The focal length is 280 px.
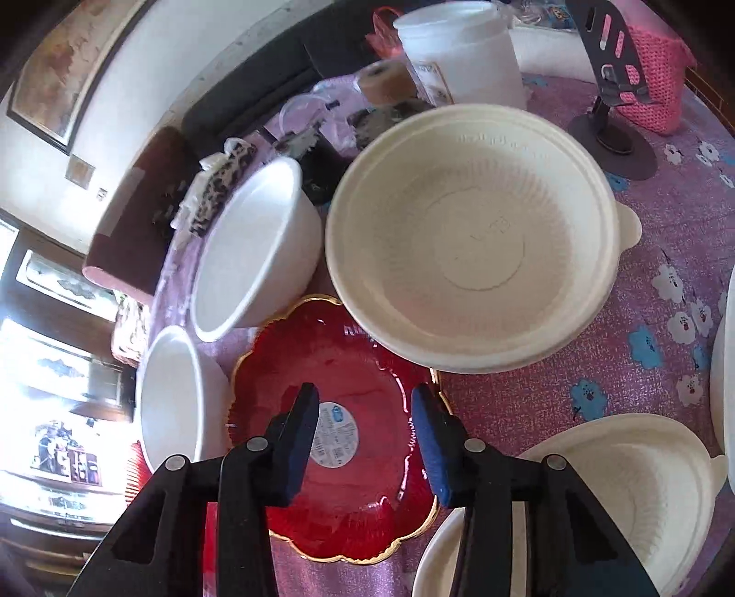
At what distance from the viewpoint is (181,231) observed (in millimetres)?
391

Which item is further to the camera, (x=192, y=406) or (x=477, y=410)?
(x=192, y=406)

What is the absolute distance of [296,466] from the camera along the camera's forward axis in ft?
0.243

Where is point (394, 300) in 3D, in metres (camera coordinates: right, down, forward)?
(0.016, -0.009, 0.143)

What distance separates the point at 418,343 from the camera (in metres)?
0.113

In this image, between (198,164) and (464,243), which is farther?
(198,164)

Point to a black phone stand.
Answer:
(610, 92)

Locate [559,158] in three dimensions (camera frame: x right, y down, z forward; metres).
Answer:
(0.099, -0.080, 0.100)

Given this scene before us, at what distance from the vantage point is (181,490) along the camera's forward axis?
0.052 meters

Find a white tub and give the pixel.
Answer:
[463,51]

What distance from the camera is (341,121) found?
18.9 cm

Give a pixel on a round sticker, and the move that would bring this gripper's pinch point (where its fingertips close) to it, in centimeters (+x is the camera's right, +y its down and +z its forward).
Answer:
[340, 441], offset (-1.5, 4.2, 3.6)

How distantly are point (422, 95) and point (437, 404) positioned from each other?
20.0cm

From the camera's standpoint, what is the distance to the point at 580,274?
94 millimetres

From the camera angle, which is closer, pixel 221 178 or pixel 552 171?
pixel 552 171

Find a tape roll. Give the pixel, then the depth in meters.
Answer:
(385, 83), 0.127 meters

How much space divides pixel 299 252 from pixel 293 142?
0.121 meters

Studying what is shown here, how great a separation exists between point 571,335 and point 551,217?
0.267ft

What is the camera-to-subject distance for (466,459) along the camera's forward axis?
7.0 centimetres

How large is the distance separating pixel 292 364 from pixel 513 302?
0.146 m

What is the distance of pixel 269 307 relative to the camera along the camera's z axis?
177mm
